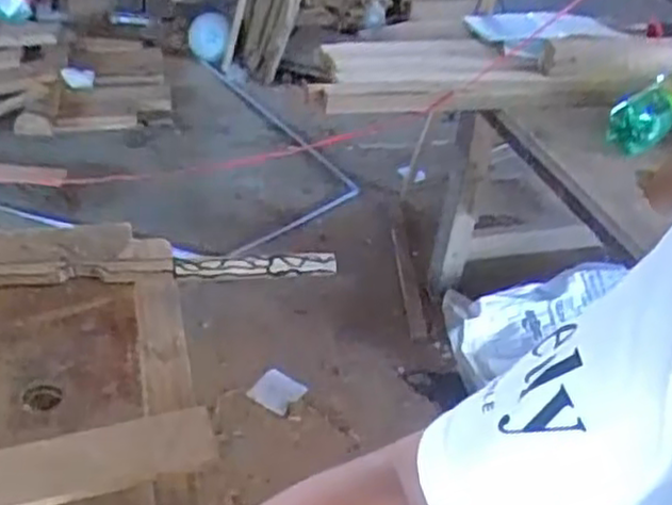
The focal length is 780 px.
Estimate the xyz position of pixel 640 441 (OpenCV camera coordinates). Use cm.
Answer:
(11.4, 7.1, 29.6)

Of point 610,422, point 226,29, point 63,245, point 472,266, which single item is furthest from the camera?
point 226,29

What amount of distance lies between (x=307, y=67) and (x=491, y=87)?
4.785ft

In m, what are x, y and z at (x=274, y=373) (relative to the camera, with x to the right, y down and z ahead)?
(-0.134, 0.262, 1.695)

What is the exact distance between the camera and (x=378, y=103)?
54.31 inches

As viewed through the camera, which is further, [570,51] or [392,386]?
[392,386]

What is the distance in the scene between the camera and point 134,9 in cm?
269.5

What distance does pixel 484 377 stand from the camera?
1699 millimetres

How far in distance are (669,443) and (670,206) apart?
1036mm

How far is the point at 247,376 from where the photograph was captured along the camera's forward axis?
5.554ft

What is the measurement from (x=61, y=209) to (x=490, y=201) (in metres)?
1.14

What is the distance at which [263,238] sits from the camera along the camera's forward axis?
2068mm

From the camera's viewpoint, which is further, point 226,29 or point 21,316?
point 226,29

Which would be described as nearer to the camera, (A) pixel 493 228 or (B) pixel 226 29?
(A) pixel 493 228

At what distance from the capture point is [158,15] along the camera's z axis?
105.63 inches

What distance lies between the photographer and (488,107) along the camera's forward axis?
4.575 ft

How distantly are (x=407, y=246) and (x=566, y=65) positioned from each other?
629mm

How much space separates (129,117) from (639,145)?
1753 mm

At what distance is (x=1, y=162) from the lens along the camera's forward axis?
7.083 feet

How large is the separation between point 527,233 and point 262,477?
33.09 inches

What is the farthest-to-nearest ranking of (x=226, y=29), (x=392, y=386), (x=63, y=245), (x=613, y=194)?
(x=226, y=29), (x=392, y=386), (x=613, y=194), (x=63, y=245)

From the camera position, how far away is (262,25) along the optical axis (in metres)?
2.78

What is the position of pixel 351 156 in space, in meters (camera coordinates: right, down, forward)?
(0.045, -0.270, 2.211)
